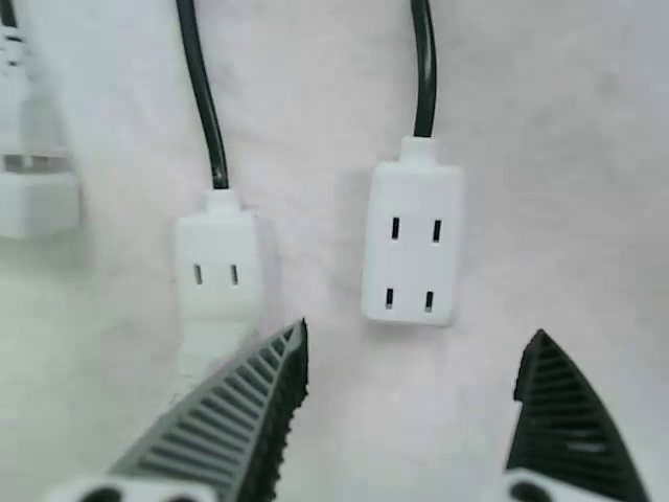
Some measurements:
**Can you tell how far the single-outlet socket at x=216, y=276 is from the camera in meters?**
Around 0.154 m

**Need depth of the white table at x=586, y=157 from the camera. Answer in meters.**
Around 0.145 m

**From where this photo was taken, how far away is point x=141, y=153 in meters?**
Around 0.166 m

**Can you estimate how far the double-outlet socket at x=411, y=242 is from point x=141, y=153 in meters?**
Around 0.098 m

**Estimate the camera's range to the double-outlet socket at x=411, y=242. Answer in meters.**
Around 0.146 m

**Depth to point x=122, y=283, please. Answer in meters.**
Around 0.181 m

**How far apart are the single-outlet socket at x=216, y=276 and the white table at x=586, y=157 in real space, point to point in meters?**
Around 0.122 m

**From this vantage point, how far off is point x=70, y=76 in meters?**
Around 0.162 m

